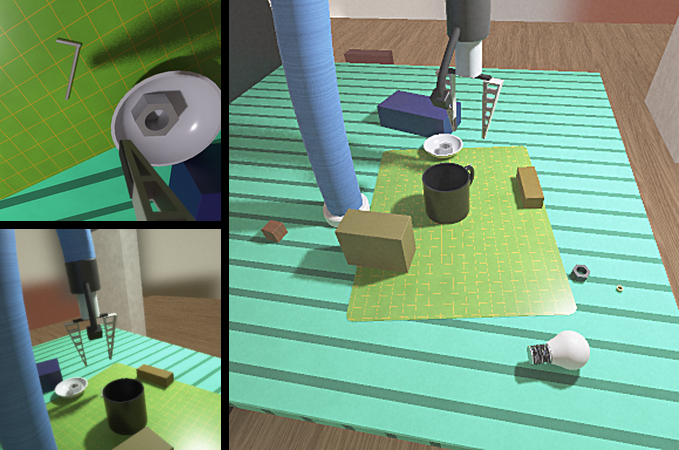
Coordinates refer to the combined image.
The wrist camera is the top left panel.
How far off is point (106, 125) from whoever took this picture? Measure in inches. Just the number. 9.3
Determine whether the hex key located at (73, 64) is positioned farther from the camera than the bowl located at (191, 110). (Y/N) N.
Where along the depth axis is the nut located at (158, 123), counting from the camera? Measure in inches. Just the number. 8.9
Determine whether point (92, 209) is positioned farther from the camera than point (144, 55). (Y/N) Y.
Estimate the distance from the camera to point (39, 68). Measure in inches. Just the number. 7.8
